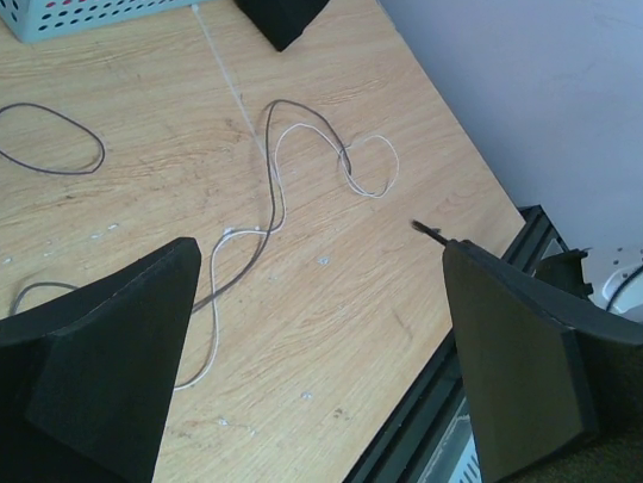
Is the gripper more to the left than the blue basket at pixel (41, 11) is?
1. Yes
2. No
Answer:
2.
Would a 6 inches advance of the TCP along its approach vector fall short of the blue basket?
1. Yes
2. No
Answer:
1.
